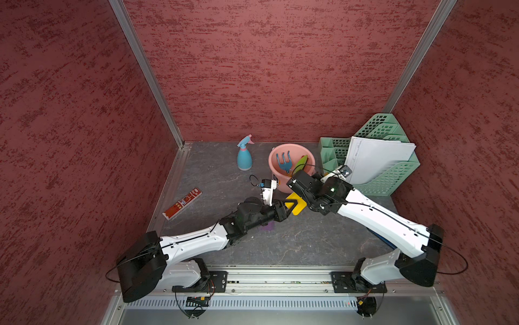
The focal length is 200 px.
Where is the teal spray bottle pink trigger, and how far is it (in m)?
(245, 159), 1.060 m
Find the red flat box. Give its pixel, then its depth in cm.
(170, 213), 92.6 cm
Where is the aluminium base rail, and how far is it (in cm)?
(227, 295), 72.9 cm
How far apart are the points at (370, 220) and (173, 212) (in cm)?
83.0
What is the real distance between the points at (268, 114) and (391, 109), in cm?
66.0
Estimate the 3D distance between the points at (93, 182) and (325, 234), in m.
0.900
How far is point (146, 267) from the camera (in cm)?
41.5
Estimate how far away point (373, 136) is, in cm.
101.3
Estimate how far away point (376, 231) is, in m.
0.461
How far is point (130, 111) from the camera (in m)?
0.809
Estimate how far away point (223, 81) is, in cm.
95.0
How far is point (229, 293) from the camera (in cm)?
73.3
